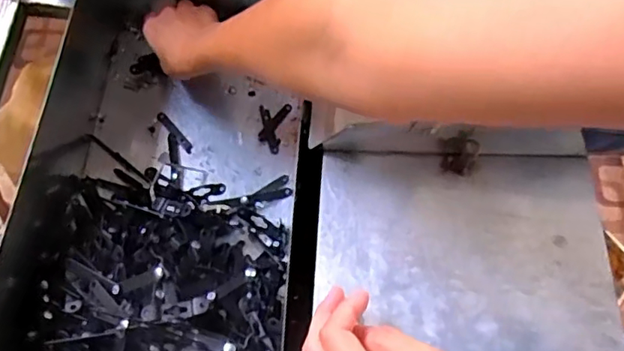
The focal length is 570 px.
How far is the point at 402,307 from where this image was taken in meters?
0.373

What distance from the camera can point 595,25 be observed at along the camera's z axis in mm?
205

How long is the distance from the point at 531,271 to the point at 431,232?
70 millimetres

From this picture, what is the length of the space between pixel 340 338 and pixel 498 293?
5.14 inches

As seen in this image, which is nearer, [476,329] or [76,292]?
[476,329]

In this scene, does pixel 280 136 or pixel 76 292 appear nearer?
pixel 76 292

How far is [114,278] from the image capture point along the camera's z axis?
16.70 inches

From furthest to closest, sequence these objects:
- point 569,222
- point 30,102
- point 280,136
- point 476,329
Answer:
point 30,102
point 280,136
point 569,222
point 476,329

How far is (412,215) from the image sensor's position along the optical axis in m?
0.406

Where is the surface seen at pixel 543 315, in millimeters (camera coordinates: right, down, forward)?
(150, 91, 376)

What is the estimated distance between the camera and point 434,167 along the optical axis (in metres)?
0.428

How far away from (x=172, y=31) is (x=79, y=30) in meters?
0.168

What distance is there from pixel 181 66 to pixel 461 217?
0.260 metres

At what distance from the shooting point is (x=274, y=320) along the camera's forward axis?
44.2 cm

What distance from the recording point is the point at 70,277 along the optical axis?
410mm

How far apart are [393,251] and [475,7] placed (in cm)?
19.2

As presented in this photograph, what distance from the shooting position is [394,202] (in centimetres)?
41.0

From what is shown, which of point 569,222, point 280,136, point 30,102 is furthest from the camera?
point 30,102

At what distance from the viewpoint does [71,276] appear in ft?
1.347

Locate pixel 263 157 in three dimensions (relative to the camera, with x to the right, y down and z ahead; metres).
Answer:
(-0.047, -0.018, 0.544)

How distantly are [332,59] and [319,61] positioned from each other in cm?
1.1

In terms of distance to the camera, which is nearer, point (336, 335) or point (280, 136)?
point (336, 335)

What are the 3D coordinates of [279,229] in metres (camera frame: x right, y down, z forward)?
(-0.030, 0.049, 0.510)
